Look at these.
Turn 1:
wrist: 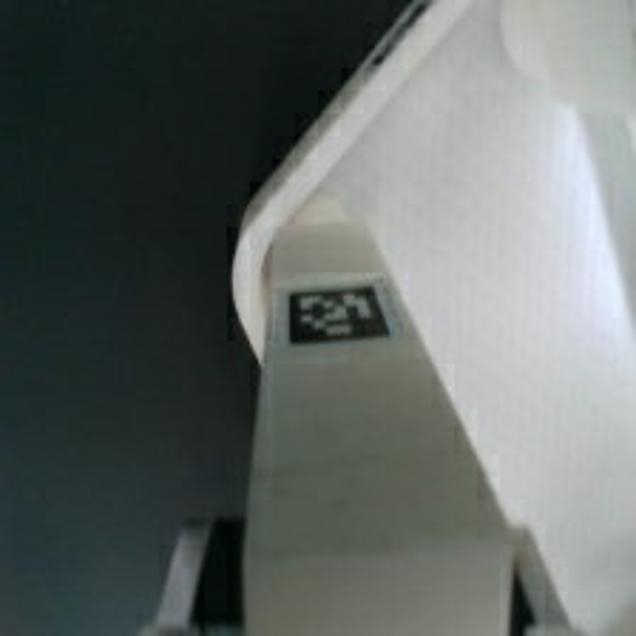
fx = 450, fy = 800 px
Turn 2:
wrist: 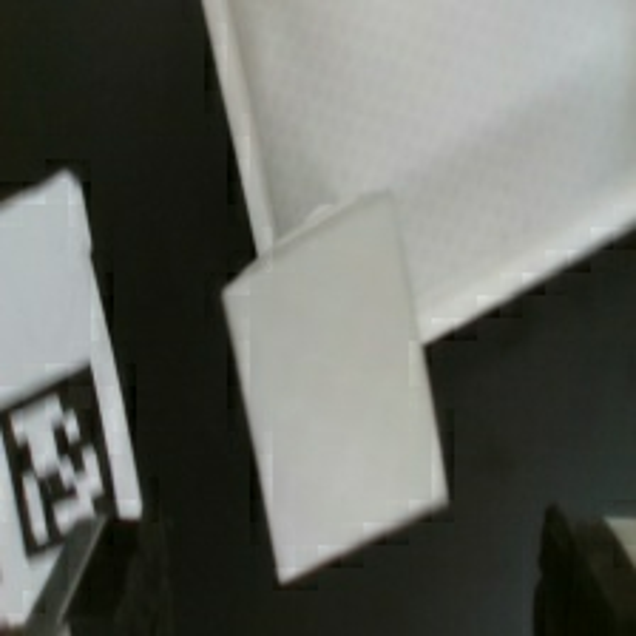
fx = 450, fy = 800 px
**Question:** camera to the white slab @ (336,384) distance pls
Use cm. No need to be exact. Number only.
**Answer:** 8

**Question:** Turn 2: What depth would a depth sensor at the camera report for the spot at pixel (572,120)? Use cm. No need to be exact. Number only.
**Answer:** 20

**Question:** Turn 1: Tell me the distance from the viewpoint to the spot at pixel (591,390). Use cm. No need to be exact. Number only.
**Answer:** 20

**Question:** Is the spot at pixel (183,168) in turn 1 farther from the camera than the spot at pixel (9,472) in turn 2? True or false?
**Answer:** False

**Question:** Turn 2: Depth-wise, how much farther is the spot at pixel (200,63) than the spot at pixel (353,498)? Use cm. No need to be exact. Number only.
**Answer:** 12

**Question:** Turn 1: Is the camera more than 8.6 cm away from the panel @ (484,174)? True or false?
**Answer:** True

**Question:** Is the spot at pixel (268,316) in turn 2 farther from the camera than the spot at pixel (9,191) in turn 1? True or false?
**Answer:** False

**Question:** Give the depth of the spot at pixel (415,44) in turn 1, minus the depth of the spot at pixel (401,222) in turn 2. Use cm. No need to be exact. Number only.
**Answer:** -6

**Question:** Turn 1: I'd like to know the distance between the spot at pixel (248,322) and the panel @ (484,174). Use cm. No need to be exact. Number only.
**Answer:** 10

